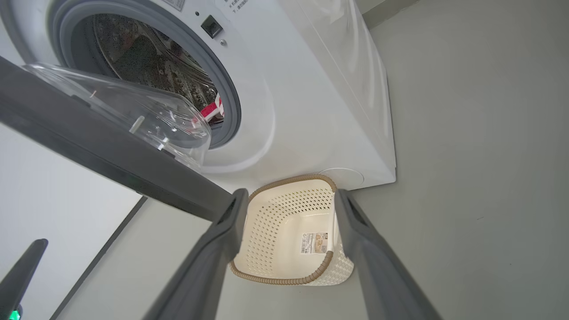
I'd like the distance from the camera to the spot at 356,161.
43.6 centimeters

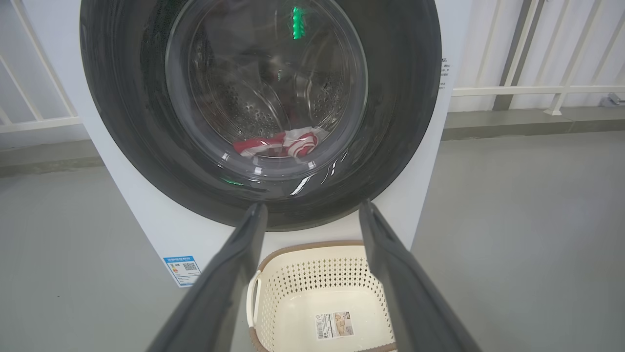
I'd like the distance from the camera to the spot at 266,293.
49.6 centimeters

